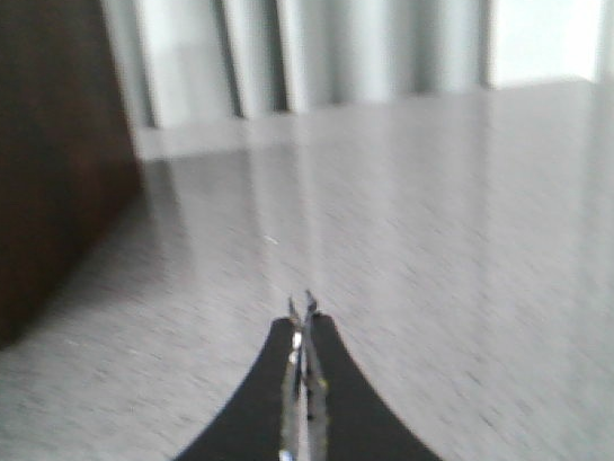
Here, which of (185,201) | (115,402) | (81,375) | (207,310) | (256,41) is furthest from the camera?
(256,41)

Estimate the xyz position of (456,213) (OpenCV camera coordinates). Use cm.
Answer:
(10.3, -1.2, 38.0)

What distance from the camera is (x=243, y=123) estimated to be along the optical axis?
71.2 cm

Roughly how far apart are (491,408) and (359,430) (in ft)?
0.545

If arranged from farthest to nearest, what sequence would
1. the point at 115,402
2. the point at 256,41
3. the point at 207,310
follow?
the point at 256,41, the point at 207,310, the point at 115,402

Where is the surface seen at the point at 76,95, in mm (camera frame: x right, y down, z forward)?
(-166, -97, 394)

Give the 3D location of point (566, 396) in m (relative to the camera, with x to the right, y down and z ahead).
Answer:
(0.101, 0.064, 0.221)

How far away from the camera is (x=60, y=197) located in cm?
35.9

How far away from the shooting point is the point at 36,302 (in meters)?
0.328

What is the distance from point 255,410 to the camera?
7.9 cm

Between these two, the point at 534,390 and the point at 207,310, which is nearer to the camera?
the point at 534,390

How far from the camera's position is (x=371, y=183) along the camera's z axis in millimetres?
453

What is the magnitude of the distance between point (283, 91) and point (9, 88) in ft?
1.559

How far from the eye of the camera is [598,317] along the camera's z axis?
26.2 cm

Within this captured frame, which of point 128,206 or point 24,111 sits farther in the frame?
point 128,206

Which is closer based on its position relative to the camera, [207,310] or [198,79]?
[207,310]

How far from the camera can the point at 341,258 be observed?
1.121ft

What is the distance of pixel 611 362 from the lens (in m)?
0.234

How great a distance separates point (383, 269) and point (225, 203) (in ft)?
0.592

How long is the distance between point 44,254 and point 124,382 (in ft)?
0.386

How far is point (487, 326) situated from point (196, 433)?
0.141 meters

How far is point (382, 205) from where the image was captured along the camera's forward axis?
40.9 cm

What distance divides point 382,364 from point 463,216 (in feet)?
0.516
